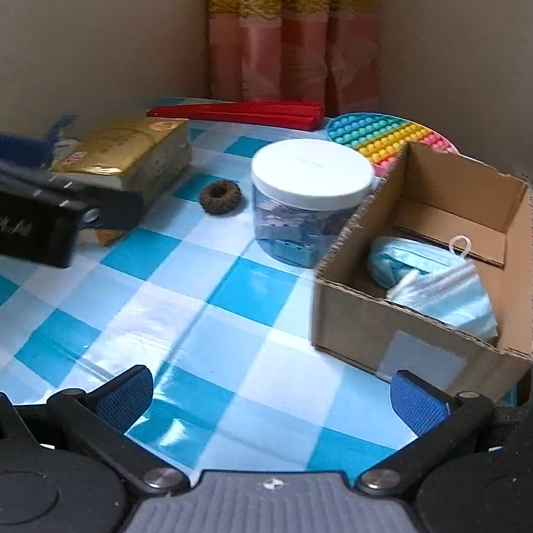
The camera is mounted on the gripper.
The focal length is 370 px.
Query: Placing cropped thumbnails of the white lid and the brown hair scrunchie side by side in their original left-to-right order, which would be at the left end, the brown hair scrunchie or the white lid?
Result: the brown hair scrunchie
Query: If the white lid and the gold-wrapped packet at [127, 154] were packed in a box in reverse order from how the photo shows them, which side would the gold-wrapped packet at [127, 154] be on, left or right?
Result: right
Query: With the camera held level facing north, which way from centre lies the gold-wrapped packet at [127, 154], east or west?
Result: west
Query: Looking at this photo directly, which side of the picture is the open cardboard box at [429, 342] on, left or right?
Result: right
